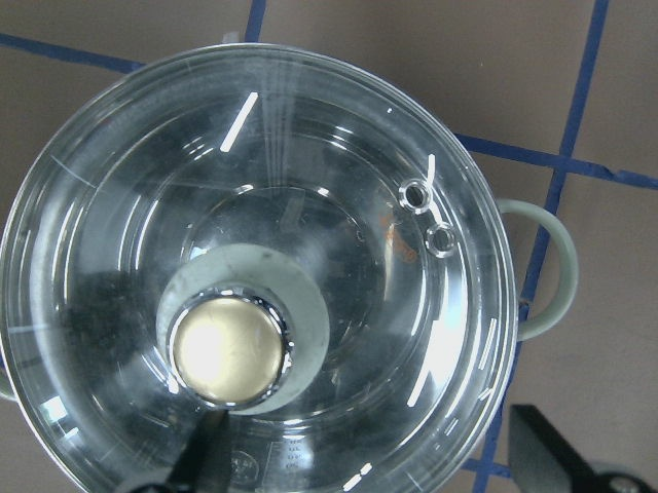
> Camera-wise, pixel 312,92 or pixel 531,108, which is closer?
pixel 312,92
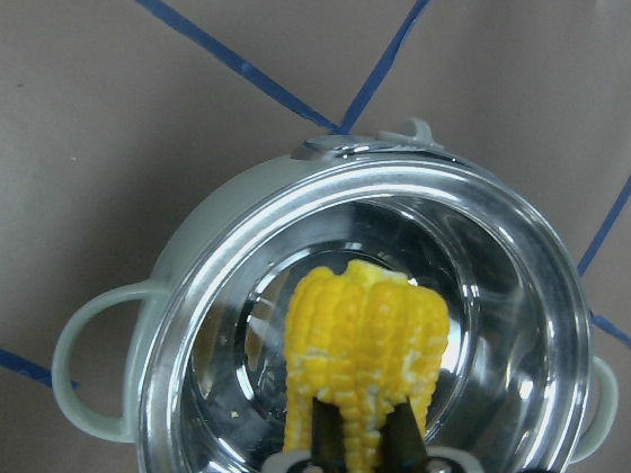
> Camera-wise, pixel 569,108 or pixel 427,421, which is closer?
pixel 427,421
